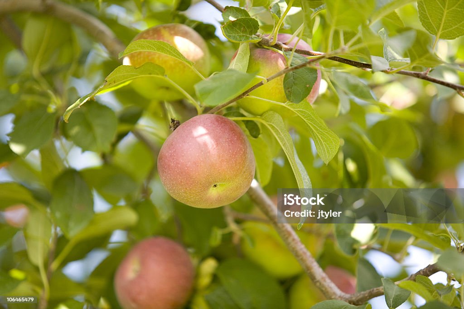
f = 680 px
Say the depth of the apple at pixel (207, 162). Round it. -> About 0.49 metres from the camera.
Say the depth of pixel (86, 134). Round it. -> About 0.65 metres from the camera.
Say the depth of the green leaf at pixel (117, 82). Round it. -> About 0.52 metres from the camera.
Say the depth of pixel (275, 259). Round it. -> About 0.75 metres from the camera.
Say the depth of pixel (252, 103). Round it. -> About 0.54 metres from the camera.
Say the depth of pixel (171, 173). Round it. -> About 0.50 metres from the camera.
